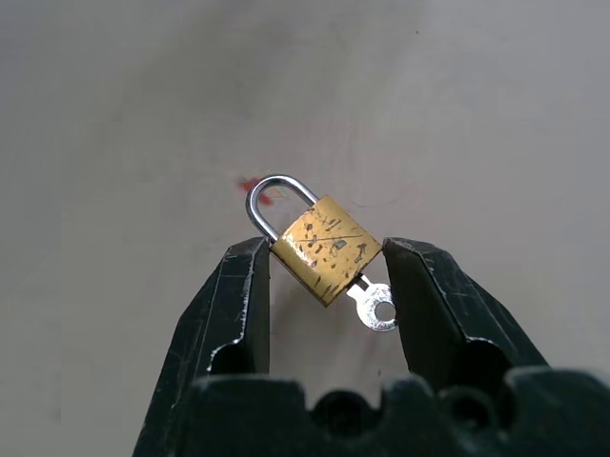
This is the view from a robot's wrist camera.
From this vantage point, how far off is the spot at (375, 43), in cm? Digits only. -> 16.8
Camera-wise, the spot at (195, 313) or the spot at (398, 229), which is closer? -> spot at (195, 313)
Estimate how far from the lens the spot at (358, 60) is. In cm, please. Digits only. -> 16.3
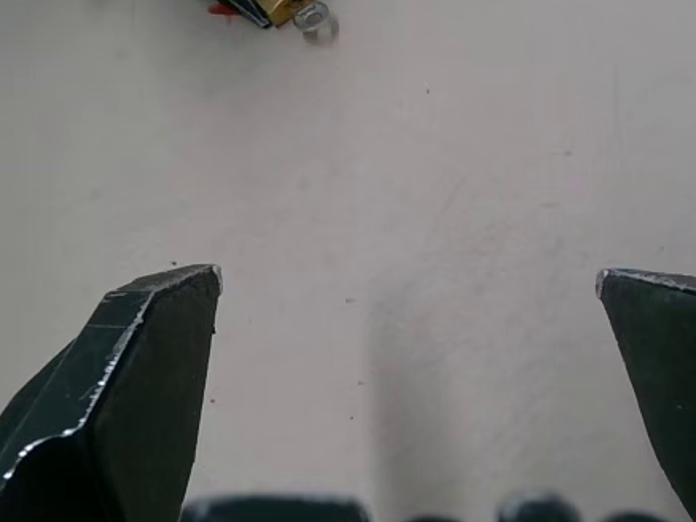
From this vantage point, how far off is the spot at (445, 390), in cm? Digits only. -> 16.0
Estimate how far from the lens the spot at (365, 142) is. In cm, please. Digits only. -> 18.7
